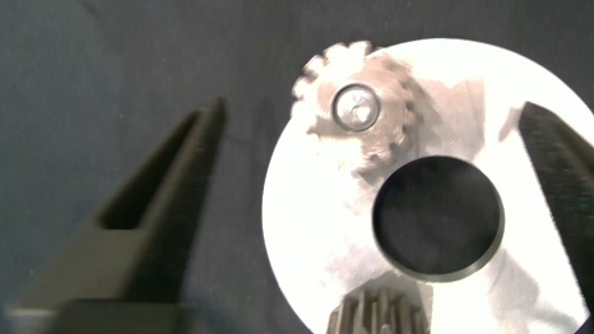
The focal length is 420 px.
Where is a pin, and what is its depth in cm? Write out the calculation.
Location: (354, 107)
Endpoints: (339, 125), (372, 91)
Apparent size = sqrt((372 - 339)^2 + (125 - 91)^2) = 47 px
Physical size ≈ 1.6 cm
Distance from the camera = focal length * physical size / apparent size = 420 * 1.6 / 47 = 14.3 cm
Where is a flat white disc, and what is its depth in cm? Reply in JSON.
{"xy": [311, 239], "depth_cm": 16.4}
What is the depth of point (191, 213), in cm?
9.6
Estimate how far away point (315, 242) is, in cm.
16.3
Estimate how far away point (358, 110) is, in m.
0.141
